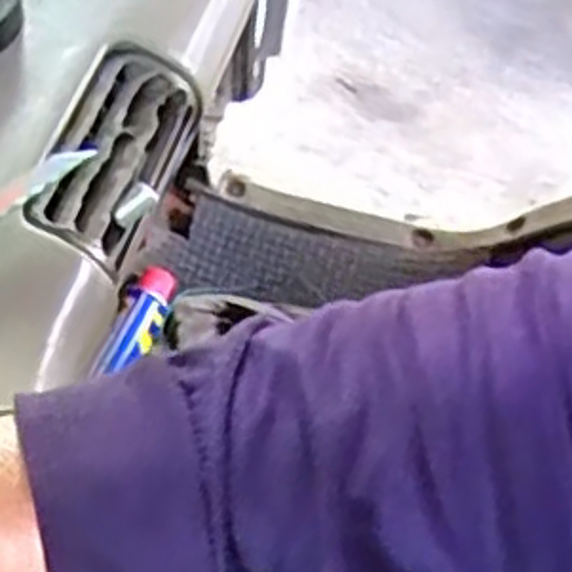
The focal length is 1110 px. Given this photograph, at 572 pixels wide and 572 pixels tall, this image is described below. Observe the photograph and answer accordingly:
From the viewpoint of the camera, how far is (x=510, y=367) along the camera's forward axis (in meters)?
0.300

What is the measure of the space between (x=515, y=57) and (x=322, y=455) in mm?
1827

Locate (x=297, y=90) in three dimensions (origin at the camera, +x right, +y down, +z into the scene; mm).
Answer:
(16, -329, 1916)

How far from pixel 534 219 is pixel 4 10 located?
74.8 cm

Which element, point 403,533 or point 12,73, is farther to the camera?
point 12,73

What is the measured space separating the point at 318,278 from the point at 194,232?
0.128 meters

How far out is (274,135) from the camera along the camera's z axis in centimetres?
185.8

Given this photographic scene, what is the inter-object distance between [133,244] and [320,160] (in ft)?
4.798

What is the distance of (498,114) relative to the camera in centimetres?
201.4

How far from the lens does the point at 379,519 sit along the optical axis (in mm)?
297

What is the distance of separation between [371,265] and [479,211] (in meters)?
0.896

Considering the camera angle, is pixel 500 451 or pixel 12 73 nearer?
pixel 500 451

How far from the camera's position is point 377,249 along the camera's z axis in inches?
44.45

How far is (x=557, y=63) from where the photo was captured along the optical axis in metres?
2.062

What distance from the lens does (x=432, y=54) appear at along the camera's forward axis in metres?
1.992

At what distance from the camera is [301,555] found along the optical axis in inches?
11.59

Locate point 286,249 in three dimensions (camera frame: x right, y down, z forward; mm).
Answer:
(-1, -35, 1104)

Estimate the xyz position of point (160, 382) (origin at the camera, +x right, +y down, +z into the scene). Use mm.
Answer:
(-35, 27, 311)

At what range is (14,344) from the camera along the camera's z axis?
0.385 metres

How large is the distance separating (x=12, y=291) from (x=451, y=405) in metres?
0.174
